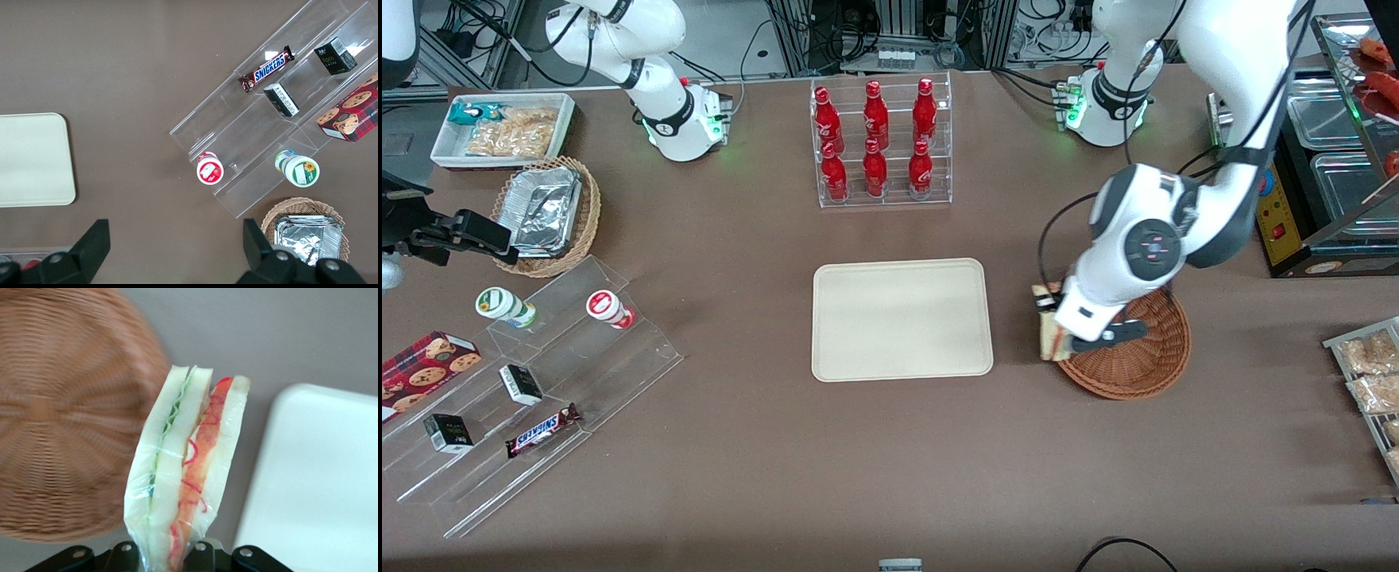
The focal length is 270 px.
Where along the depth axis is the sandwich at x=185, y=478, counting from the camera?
Maybe 0.121 m.
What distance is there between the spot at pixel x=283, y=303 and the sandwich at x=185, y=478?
Best guess: 0.234 m.
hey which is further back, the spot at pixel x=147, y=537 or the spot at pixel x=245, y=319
The spot at pixel x=245, y=319, by depth.
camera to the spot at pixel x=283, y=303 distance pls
0.273 m.
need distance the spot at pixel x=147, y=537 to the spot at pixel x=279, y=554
Straight line: 0.311 m.
